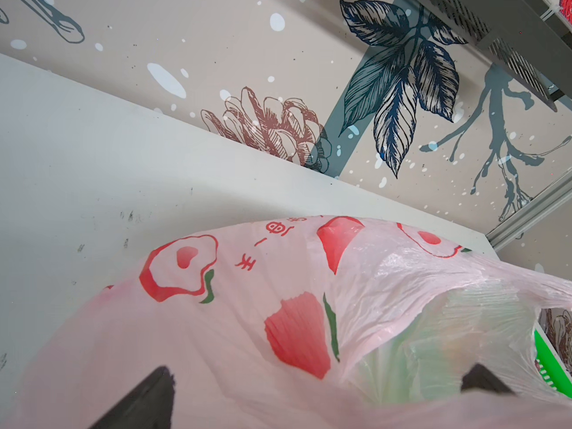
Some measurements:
Operator: Is the spot at pixel (16, 41) nearer the camera than the spot at pixel (483, 164) is? (Y/N)
Robot: Y
Operator: the depth at the spot at pixel (342, 26) (millimetres)? Tell me briefly.
Robot: Looks like 466 millimeters.
Operator: Depth order question: does the spot at pixel (66, 103) come after the spot at pixel (259, 102) going away from the camera? (Y/N)
Robot: N
